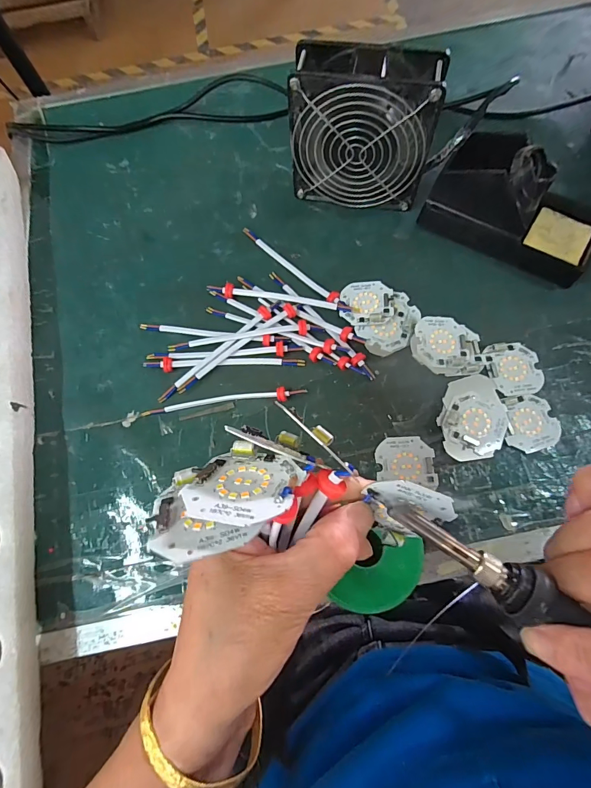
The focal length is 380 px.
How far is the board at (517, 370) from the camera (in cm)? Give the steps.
Edges: (486, 369), (542, 370)
Actual size ≈ 4.8 cm
Apparent size = √((542 - 486)² + (370 - 369)²) = 56 px
Distance from the camera = focal length × actual size / apparent size = 380 × 4.8 / 56 = 32.6 cm
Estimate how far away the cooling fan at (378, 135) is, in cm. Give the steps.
Edges: (368, 44), (368, 208)
Actual size ≈ 14.6 cm
Apparent size = 208 - 44 = 164 px
Distance from the camera = focal length × actual size / apparent size = 380 × 14.6 / 164 = 33.8 cm
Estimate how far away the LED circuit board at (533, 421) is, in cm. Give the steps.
Edges: (532, 395), (532, 453)
Actual size ≈ 4.8 cm
Apparent size = 453 - 395 = 58 px
Distance from the camera = focal length × actual size / apparent size = 380 × 4.8 / 58 = 31.4 cm
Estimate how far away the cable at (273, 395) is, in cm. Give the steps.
Edges: (145, 411), (298, 394)
Actual size ≈ 13.2 cm
Apparent size = √((298 - 145)² + (411 - 394)²) = 154 px
Distance from the camera = focal length × actual size / apparent size = 380 × 13.2 / 154 = 32.6 cm
